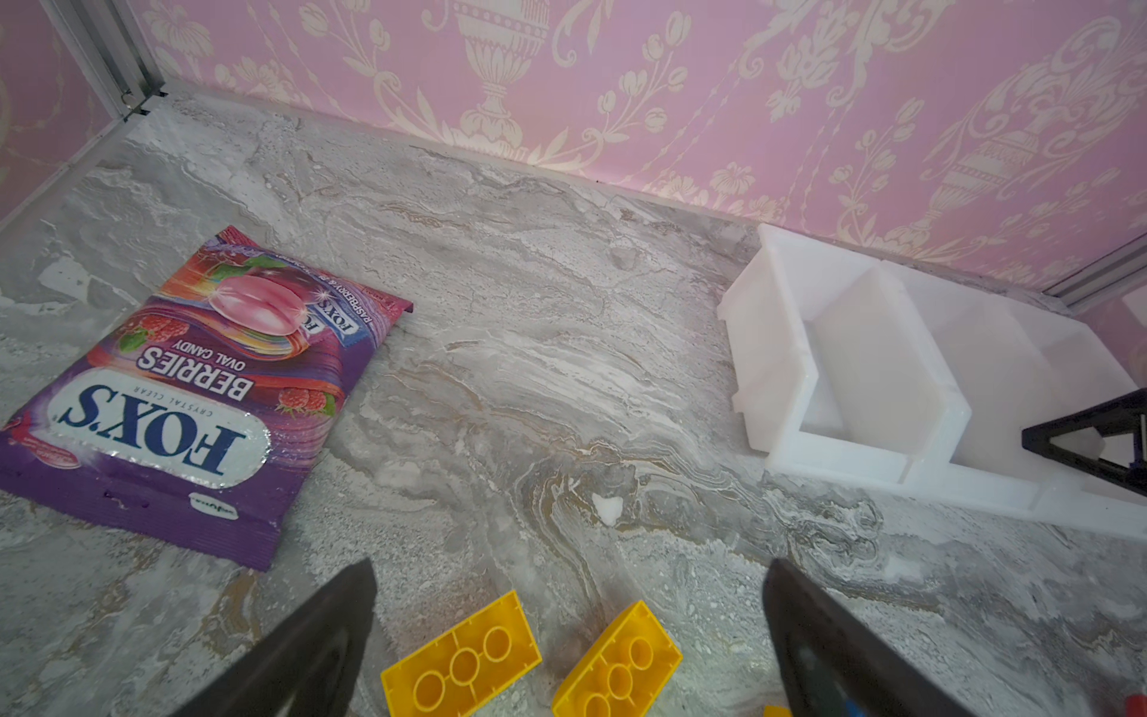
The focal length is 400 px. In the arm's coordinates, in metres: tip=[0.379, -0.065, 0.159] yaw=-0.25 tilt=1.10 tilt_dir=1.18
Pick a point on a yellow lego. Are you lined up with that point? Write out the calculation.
Yellow lego: at (472, 663)
Spot straight below the gripper: (494, 622)
Offset right in the picture ≈ -0.008 m
Offset up in the picture ≈ -0.016 m
Picture right, in the arm's axes = (cos(yaw), sin(yaw)) = (cos(-0.25), sin(-0.25)) = (0.969, -0.247)
Picture up, in the arm's axes = (-sin(yaw), cos(yaw)) = (0.247, 0.969)
Move = offset right × picture right + offset up × picture up = -0.008 × (0.969, -0.247) + (-0.016) × (0.247, 0.969) = (-0.012, -0.014) m
New position = tip + move = (0.379, -0.065) + (-0.012, -0.014) = (0.367, -0.079) m
Length of the move = √((-0.012)² + (-0.014)²) = 0.018 m
Lined up (within 0.02 m)? 0.018 < 0.02, so yes
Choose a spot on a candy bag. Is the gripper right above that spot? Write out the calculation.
Candy bag: at (169, 441)
Spot straight below the gripper: (494, 622)
Offset right in the picture ≈ -0.163 m
Offset up in the picture ≈ 0.067 m
Picture right, in the arm's axes = (cos(yaw), sin(yaw)) = (cos(-0.25), sin(-0.25)) = (0.969, -0.247)
Picture up, in the arm's axes = (-sin(yaw), cos(yaw)) = (0.247, 0.969)
Move = offset right × picture right + offset up × picture up = -0.163 × (0.969, -0.247) + 0.067 × (0.247, 0.969) = (-0.141, 0.105) m
New position = tip + move = (0.379, -0.065) + (-0.141, 0.105) = (0.238, 0.040) m
Length of the move = √((-0.141)² + 0.105²) = 0.176 m
Lined up (within 0.02 m)? 0.176 ≥ 0.02, so no
